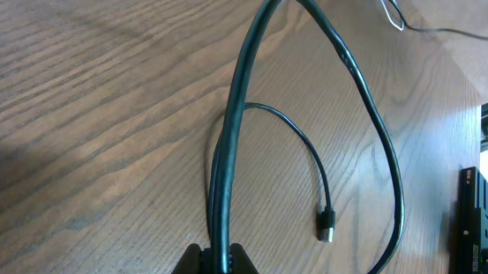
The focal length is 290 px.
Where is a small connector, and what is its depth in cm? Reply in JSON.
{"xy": [326, 221], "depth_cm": 27.8}
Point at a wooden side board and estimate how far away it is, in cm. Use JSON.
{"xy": [81, 86], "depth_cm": 20.5}
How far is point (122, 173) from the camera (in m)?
0.200
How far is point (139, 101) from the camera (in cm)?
22.5
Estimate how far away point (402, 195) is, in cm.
36.6
